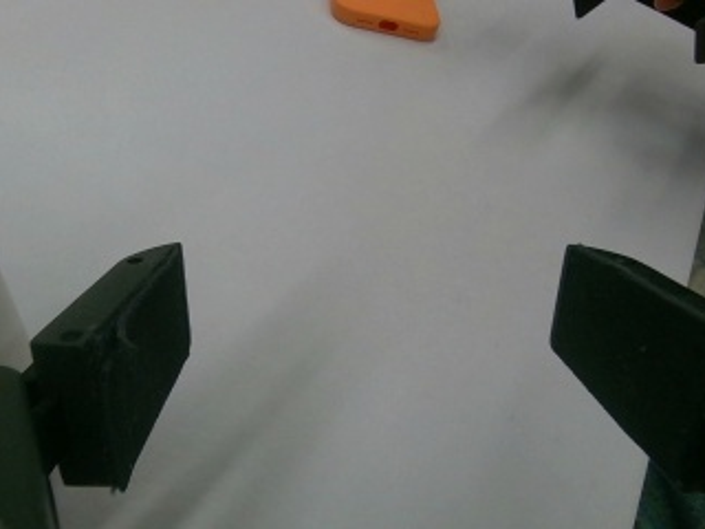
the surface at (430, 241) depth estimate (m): 0.225
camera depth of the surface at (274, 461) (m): 0.151
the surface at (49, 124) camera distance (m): 0.202
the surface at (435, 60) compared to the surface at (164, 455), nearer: surface at (164, 455)
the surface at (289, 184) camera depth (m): 0.222
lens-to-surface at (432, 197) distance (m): 0.243
